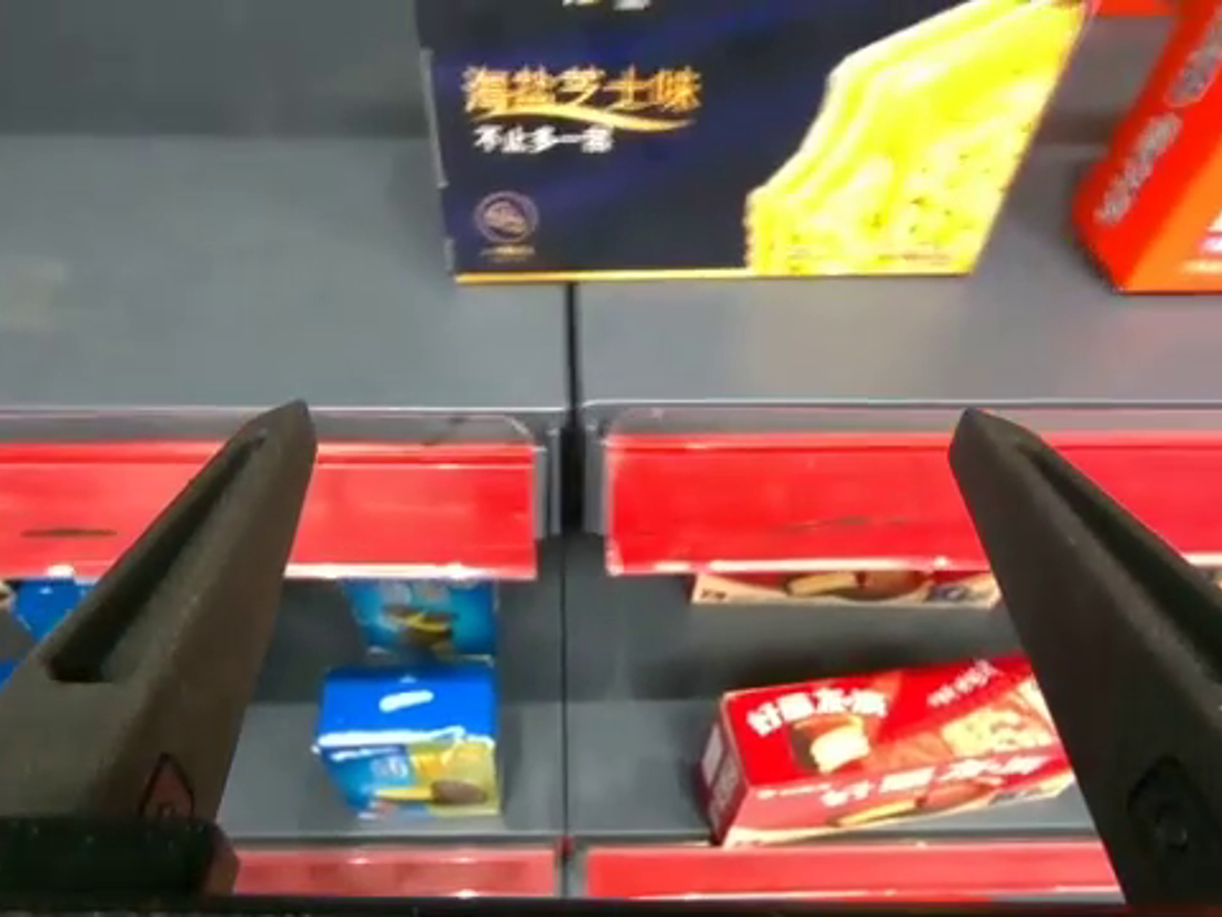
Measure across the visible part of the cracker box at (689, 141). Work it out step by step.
Physical size ≈ 15.9 cm
Opposite edges: (436, 141), (1027, 141)
Apparent size = 1027 − 436 = 591 px
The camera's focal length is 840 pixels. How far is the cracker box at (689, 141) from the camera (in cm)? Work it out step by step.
Depth = focal length × physical size ÷ apparent size = 840 × 15.9 ÷ 591 = 22.6 cm
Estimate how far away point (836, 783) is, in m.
0.467
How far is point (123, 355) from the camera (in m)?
0.234
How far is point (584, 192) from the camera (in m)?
0.233
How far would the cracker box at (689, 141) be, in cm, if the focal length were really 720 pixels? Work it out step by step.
Depth = focal length × physical size ÷ apparent size = 720 × 15.9 ÷ 591 = 19.4 cm
